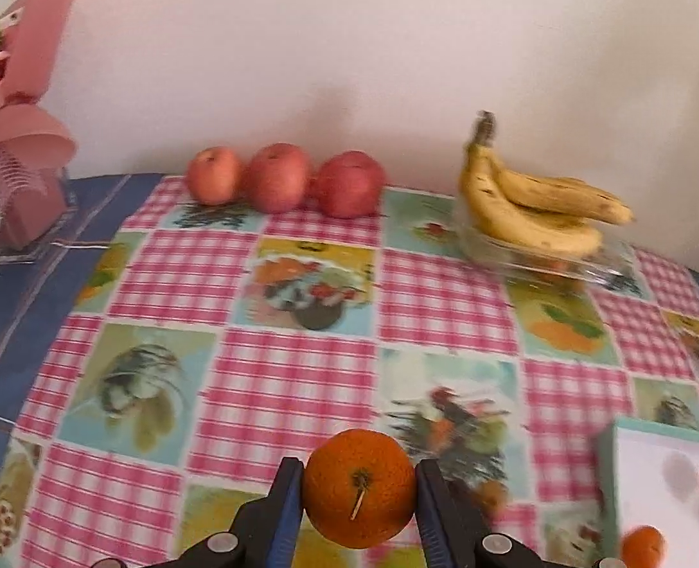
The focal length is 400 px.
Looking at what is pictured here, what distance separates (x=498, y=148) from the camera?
1.484 ft

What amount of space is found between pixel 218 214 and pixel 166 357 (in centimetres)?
19.8

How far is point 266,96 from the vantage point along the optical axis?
444mm

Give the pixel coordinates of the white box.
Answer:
[676, 554]

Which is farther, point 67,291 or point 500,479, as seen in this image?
point 67,291

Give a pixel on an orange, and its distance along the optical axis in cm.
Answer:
(358, 490), 9.8 cm

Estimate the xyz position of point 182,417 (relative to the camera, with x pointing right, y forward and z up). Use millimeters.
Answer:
(-122, 256, -93)

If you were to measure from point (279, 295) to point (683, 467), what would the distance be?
1.374 feet

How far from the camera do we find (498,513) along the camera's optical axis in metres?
0.221

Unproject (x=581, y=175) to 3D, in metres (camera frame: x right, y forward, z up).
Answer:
(0.304, 0.452, 0.161)

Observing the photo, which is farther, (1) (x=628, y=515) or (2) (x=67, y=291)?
(2) (x=67, y=291)

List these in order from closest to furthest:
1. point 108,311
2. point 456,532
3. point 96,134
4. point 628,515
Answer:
1. point 456,532
2. point 628,515
3. point 108,311
4. point 96,134

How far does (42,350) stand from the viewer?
285 mm

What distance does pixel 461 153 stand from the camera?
0.467 m

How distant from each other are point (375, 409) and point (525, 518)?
137mm

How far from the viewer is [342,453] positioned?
0.339ft

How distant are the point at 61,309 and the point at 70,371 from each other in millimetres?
86

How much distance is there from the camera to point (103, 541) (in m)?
0.182

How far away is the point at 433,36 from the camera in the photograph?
1.243 feet
